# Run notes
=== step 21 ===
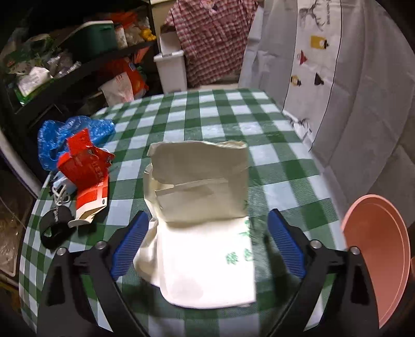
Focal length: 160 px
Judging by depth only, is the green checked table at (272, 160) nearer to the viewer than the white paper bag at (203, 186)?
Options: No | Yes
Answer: No
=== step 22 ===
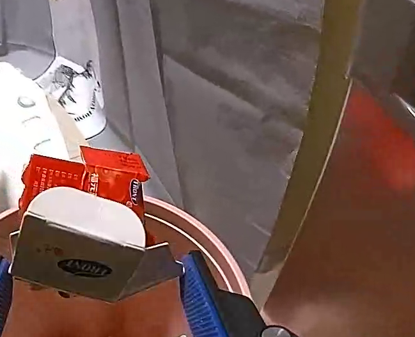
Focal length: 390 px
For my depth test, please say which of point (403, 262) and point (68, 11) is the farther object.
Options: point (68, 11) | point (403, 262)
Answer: point (68, 11)
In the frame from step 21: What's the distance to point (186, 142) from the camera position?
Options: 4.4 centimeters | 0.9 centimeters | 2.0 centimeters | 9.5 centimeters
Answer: 9.5 centimeters
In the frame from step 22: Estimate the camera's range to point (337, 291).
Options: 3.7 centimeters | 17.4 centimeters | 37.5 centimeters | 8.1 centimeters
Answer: 17.4 centimeters
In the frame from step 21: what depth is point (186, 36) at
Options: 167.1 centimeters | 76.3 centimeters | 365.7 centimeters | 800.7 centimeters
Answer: 76.3 centimeters
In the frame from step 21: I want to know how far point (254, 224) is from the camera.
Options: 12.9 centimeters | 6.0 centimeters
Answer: 12.9 centimeters
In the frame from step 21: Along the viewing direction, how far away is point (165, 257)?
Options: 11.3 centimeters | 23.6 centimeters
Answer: 11.3 centimeters
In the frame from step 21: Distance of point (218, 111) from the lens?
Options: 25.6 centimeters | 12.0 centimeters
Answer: 25.6 centimeters
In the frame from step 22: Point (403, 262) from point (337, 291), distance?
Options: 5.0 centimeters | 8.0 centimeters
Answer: 5.0 centimeters
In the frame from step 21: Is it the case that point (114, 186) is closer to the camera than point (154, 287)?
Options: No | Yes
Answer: No
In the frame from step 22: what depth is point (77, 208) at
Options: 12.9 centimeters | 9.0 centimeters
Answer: 9.0 centimeters
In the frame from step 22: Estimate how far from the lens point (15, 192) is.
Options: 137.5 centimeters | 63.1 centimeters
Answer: 63.1 centimeters
